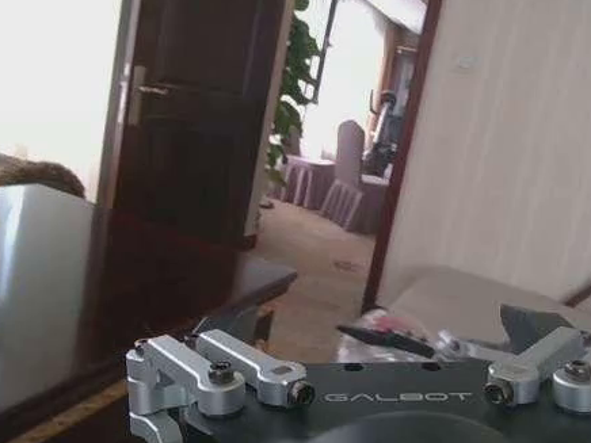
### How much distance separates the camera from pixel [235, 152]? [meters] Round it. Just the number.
2.7

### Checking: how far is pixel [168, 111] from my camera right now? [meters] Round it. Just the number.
2.3

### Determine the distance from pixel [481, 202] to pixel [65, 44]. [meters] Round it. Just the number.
1.9

